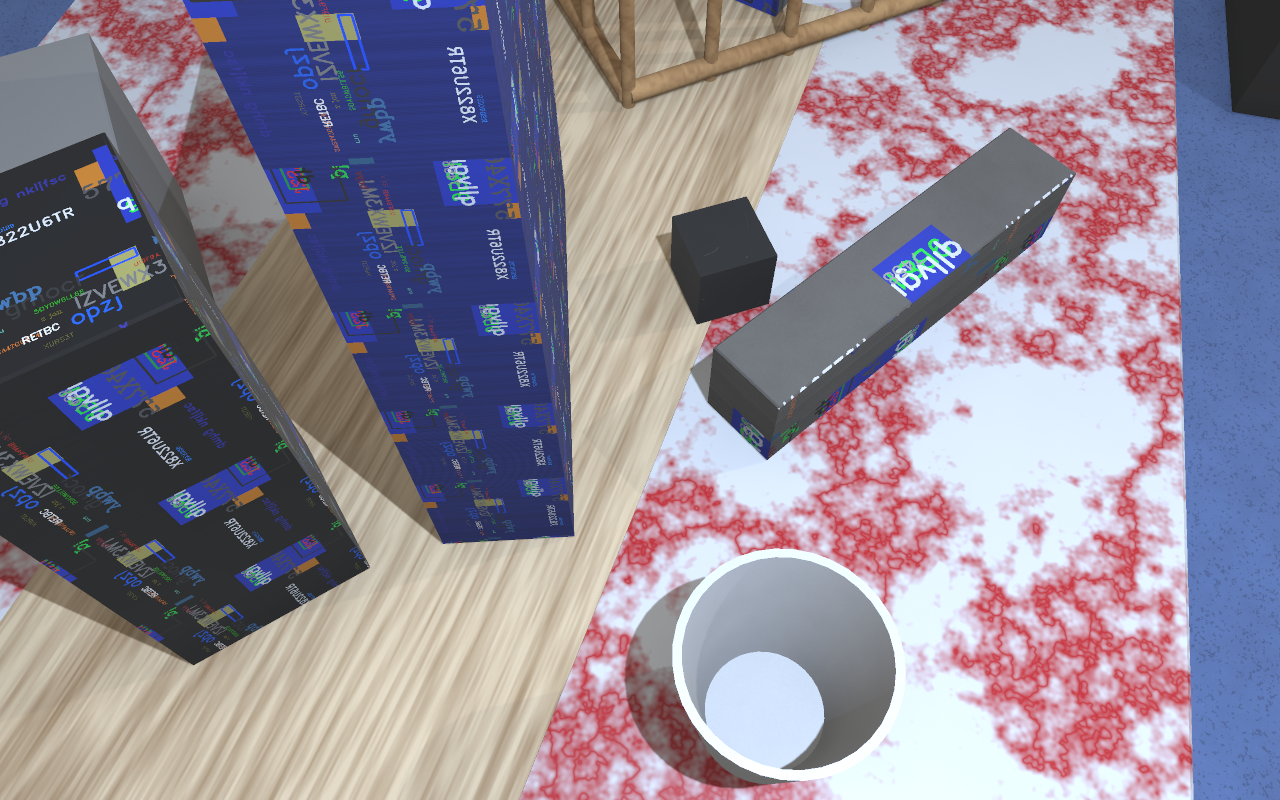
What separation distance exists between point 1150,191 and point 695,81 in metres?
0.242

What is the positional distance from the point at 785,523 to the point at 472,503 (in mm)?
131

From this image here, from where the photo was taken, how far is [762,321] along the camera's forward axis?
406mm

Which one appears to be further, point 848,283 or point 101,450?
point 848,283

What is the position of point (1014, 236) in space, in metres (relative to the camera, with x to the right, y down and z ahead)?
(0.171, -0.075, 0.449)

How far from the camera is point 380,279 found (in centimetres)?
25.2

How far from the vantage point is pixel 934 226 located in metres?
0.431

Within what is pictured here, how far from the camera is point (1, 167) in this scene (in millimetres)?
379

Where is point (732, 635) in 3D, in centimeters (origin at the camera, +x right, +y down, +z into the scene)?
(3.4, 8.6, 36.1)

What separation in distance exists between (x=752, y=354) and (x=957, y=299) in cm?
12.1

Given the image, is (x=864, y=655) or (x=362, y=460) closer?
(x=864, y=655)

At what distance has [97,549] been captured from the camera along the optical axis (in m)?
0.295

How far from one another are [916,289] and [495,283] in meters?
0.221

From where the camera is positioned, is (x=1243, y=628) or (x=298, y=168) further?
(x=1243, y=628)

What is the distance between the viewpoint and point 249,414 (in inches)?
11.26

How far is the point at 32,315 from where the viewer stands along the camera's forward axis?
0.237 m

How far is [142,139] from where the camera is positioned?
44.7 cm
